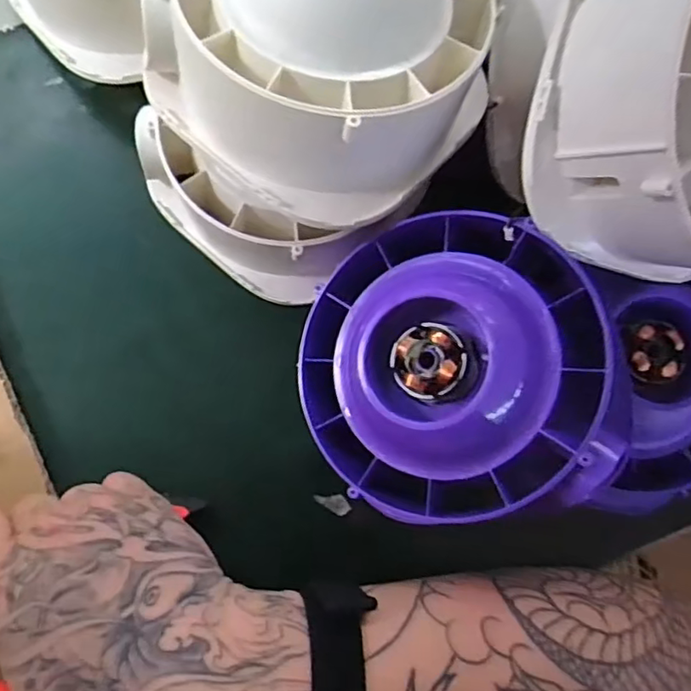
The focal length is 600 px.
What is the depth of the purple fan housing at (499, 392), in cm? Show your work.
Endpoints: (296, 367), (619, 367)
Real span ≈ 14.4 cm
Span in pixels = 619 − 296 = 323 px
Depth = focal length × real span / span in pixels = 600 × 14.4 / 323 = 26.7 cm
